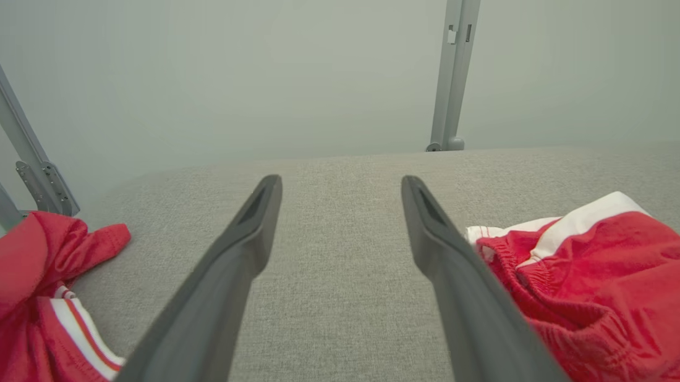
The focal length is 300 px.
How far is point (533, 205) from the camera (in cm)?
30.2
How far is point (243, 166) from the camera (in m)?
0.418
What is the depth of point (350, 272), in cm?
24.2
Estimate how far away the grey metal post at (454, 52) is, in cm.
67.0
